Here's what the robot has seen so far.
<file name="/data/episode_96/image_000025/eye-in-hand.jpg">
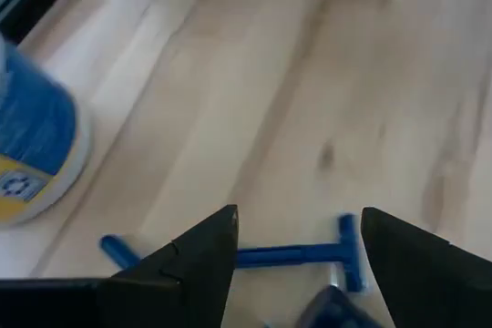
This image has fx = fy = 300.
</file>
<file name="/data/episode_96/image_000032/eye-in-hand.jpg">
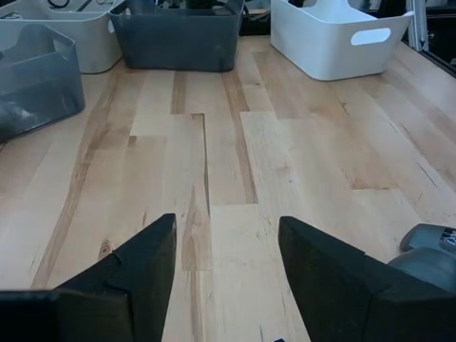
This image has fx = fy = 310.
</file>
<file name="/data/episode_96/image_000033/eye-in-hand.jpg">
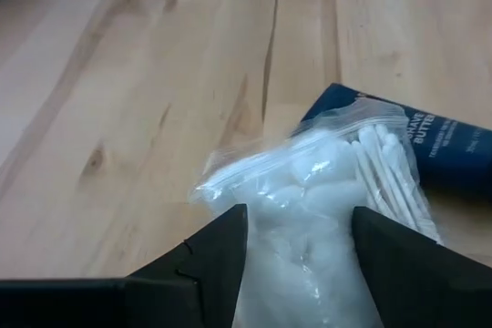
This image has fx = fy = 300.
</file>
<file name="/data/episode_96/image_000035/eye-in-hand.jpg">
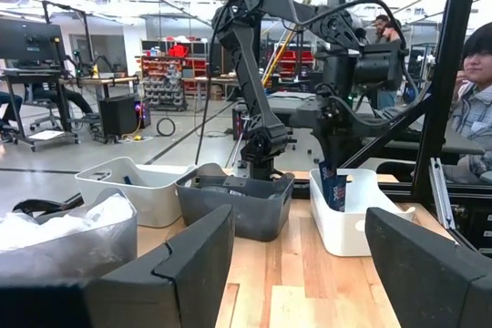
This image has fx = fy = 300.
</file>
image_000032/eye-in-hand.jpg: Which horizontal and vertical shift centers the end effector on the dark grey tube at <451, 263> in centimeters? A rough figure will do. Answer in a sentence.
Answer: For a straight-on approach to the dark grey tube at <451, 263>, shift the end effector 14 cm right and 6 cm down.
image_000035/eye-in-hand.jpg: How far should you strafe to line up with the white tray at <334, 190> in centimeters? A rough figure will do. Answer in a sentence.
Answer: The left-right offset of the white tray at <334, 190> with respect to the end effector is 9 cm right.
